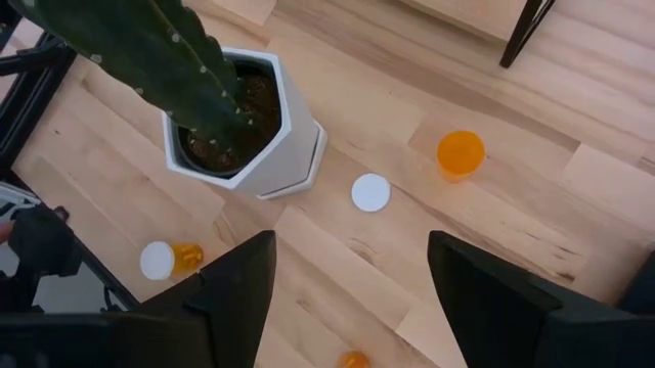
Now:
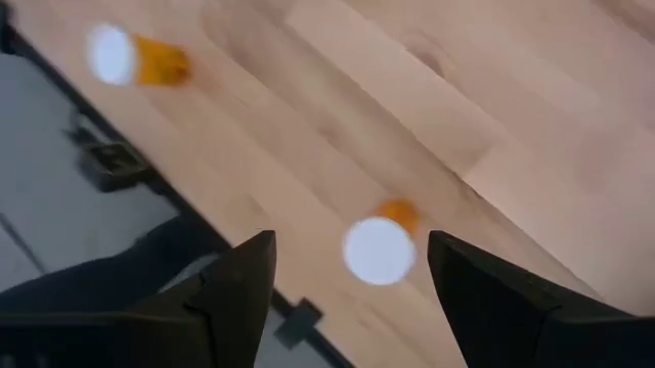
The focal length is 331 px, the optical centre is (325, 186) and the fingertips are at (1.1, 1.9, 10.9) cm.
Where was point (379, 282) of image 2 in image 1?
out of view
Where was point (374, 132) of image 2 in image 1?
[334, 302]
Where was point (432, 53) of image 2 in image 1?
[365, 251]
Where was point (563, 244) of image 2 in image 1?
out of view
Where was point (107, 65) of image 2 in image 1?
[155, 268]
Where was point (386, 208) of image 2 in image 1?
[347, 359]
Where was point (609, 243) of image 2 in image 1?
out of view
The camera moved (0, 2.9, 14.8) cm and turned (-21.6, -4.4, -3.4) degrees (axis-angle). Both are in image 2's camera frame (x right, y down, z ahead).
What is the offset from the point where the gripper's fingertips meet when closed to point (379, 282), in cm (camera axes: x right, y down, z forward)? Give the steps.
In image 1: out of view, so can't triangulate
Estimated depth ≈ 21.4 cm
Right of the camera = (x - centre x) * depth / focal length = (379 - 325) * 21.4 / 331 = 3.5 cm
Down from the camera = (y - centre y) * depth / focal length = (282 - 186) * 21.4 / 331 = 6.2 cm
From the fingertips = (right, down, depth) - fingertips = (3.5, 6.2, 21.4) - (1.1, 1.9, 10.9) = (2.4, 4.3, 10.5) cm
Between the fingers? no
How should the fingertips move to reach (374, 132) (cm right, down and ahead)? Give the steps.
In image 1: (334, 302)
Lens distortion: small
Without the rotation = (334, 302) rotated by (21.6, 4.4, 3.4) degrees = (356, 174)
Shift in y = 174 - 132 = 42 px
Pixels from centre = 174 - 186 = -12 px
Depth = (focal length * move down - pixels from centre * move ahead) / shift = (331 * 2.9 - (-12) * 14.8) / 42 = (959.9 - (-177.6)) / 42 = 1137.5 / 42 = 27.1 cm
Right of the camera = (x - centre x) * depth / focal length = (374 - 325) * 27.1 / 331 = 4.0 cm
Down from the camera = (y - centre y) * depth / focal length = (132 - 186) * 27.1 / 331 = -4.4 cm
From the fingertips = (right, down, depth) - fingertips = (4.0, -4.4, 27.1) - (1.1, 1.9, 10.9) = (2.9, -6.3, 16.2) cm
Between the fingers? no
